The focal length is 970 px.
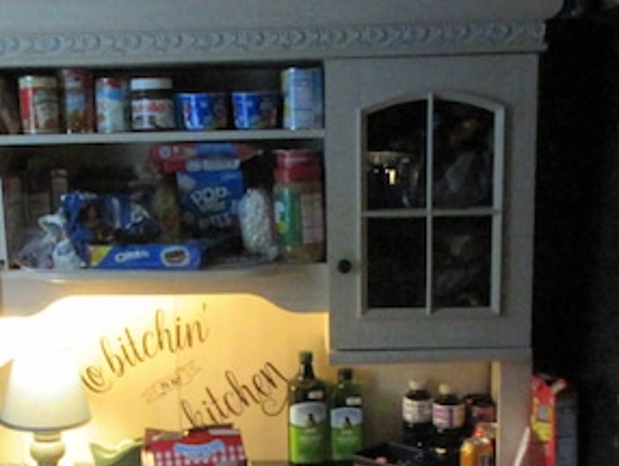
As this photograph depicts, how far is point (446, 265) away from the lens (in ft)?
6.26

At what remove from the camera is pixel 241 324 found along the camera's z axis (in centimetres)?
218

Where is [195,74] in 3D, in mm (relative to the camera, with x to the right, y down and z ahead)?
(-242, -330, 2097)

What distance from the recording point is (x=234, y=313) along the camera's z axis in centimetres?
218

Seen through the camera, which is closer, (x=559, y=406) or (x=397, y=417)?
(x=559, y=406)

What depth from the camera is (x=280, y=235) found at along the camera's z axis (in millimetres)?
1925

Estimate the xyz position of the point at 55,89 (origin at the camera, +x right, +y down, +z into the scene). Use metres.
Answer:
(-0.49, -0.27, 1.88)

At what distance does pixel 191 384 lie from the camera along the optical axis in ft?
7.21

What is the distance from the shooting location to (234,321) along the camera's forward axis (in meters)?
2.18

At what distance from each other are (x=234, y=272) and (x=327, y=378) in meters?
0.50

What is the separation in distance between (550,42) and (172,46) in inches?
29.6

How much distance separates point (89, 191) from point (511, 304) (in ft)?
2.85

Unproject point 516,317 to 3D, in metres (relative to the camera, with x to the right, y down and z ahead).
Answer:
(0.40, 0.17, 1.90)

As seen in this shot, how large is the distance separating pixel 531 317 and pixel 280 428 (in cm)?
65

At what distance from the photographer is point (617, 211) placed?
173cm

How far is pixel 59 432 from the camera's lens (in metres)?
2.08

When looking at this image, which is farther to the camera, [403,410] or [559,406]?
[403,410]

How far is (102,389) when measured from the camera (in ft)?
7.21

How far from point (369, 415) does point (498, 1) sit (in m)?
0.95

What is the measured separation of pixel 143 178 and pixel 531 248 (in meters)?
0.78
